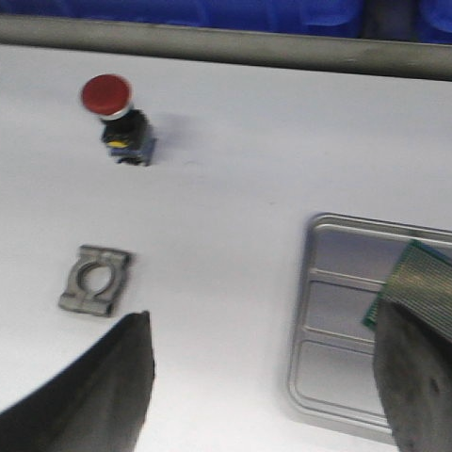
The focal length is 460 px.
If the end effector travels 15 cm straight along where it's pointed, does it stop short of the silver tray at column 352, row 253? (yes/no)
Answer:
Yes
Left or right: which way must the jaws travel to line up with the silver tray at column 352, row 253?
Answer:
I'd say right.
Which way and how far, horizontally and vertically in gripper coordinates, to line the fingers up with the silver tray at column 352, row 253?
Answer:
Shift 7.2 cm to the right and 7.7 cm down.
